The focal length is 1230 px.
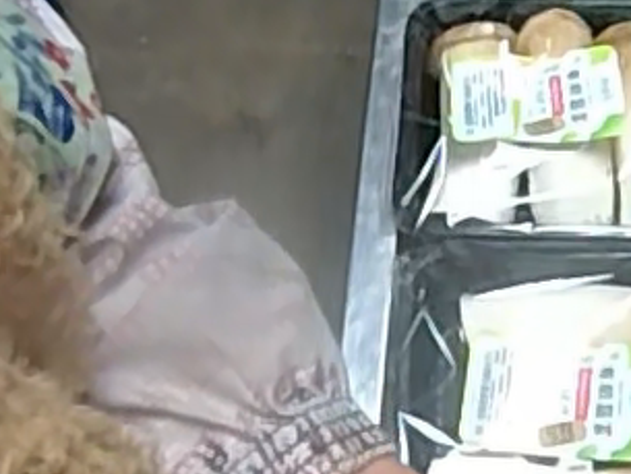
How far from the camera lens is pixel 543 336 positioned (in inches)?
20.77

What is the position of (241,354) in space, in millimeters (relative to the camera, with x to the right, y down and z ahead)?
(-21, 34, 363)

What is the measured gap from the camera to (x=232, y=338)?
0.364 metres

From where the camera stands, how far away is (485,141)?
22.93 inches

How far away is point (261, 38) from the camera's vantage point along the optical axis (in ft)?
6.664

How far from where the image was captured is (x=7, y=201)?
0.853 ft

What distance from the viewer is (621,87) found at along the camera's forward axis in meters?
0.575

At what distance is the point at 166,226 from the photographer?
0.384 meters

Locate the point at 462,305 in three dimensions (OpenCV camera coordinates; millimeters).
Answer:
(64, 30, 534)

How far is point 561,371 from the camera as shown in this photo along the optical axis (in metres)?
0.521

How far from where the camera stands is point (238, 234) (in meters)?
0.397
